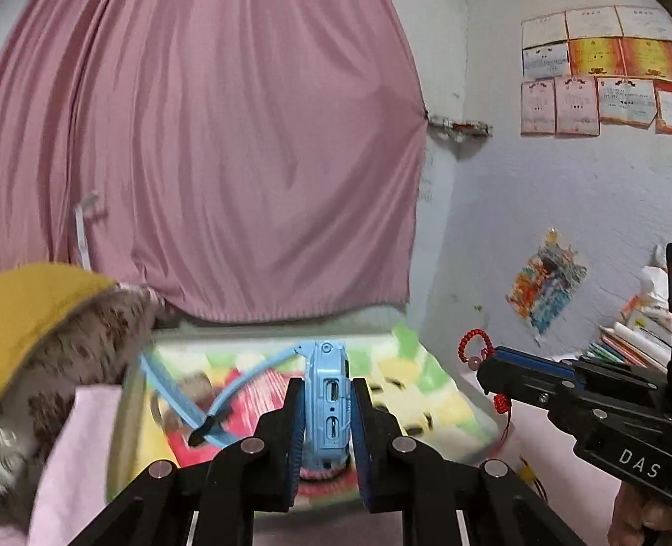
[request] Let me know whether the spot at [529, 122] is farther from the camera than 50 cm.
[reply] Yes
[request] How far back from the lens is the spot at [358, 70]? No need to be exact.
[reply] Around 112 cm.
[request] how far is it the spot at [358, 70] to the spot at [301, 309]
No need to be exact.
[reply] Somewhere around 114 cm.
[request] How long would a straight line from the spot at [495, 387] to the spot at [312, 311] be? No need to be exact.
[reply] ~131 cm
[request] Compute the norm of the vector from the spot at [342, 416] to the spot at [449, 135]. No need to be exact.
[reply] I'd say 162 cm.
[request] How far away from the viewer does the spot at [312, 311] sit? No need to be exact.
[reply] The camera is 141 cm from the spot at [312, 311].
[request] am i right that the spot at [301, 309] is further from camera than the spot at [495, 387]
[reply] Yes
